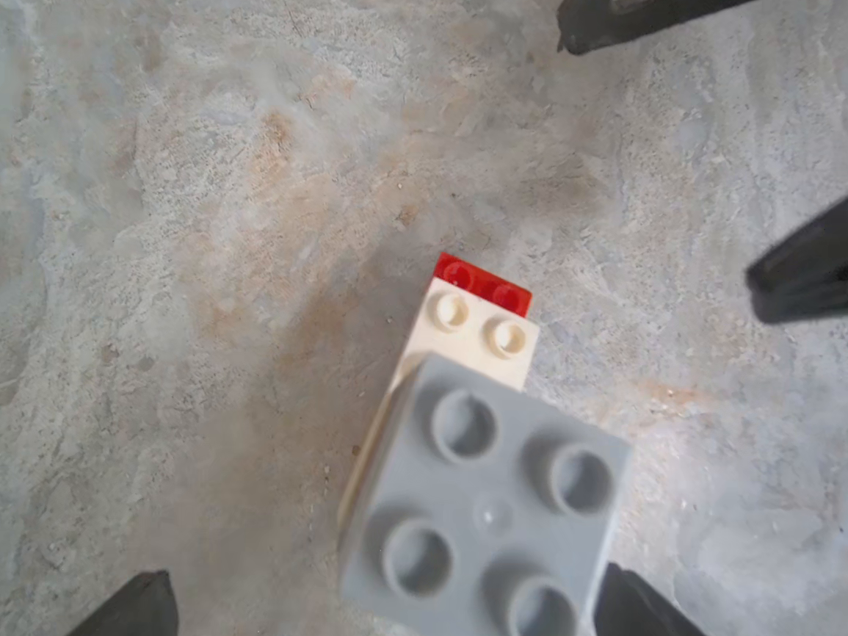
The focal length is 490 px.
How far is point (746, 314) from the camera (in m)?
0.19
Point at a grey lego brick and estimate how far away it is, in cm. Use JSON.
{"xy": [475, 542], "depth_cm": 6.1}
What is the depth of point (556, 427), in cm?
6.4
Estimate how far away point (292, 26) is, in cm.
20.3
